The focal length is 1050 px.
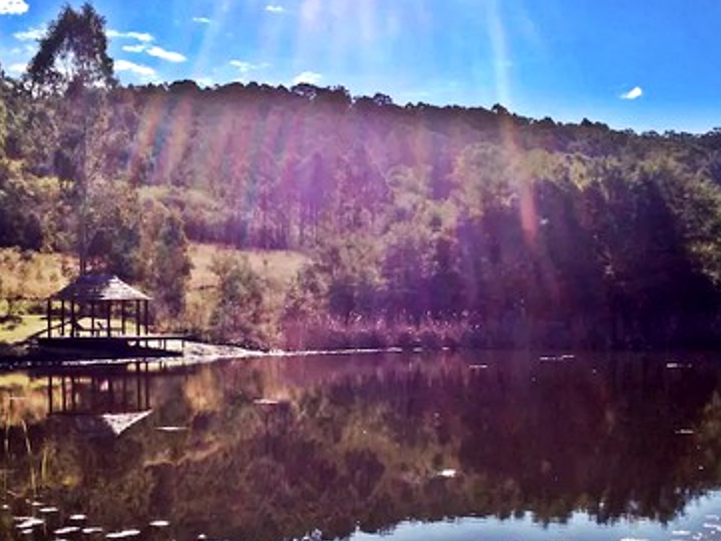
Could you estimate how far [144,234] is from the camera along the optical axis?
174 feet

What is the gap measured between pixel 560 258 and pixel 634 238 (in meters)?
4.05

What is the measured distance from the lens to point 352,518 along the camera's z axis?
1391 centimetres

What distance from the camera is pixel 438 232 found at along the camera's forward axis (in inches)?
2227

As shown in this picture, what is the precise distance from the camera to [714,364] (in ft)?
140

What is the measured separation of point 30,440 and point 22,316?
2655 cm

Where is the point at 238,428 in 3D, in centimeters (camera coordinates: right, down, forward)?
(-262, 339, 2239)

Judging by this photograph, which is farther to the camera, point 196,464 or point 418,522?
point 196,464

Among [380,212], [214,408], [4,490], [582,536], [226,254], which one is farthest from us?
[380,212]

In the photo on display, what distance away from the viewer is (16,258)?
56.0 meters

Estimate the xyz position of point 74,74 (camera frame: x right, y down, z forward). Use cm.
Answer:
(-1336, -912, 4944)

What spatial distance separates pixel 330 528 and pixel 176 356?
3029 cm

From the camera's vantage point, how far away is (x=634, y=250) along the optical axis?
55546 mm

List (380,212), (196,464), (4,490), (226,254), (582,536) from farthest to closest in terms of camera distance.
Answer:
(380,212) → (226,254) → (196,464) → (4,490) → (582,536)

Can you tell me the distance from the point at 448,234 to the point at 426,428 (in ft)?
113

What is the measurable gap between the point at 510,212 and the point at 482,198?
5.50 feet

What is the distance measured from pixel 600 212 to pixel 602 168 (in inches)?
101

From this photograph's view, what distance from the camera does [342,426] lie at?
2295 cm

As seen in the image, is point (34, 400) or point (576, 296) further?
point (576, 296)

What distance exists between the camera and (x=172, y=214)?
57101mm

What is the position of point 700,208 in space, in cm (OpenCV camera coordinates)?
(1789, -321, 5676)

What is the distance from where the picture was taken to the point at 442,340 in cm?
5100

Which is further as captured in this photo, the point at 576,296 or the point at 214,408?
the point at 576,296
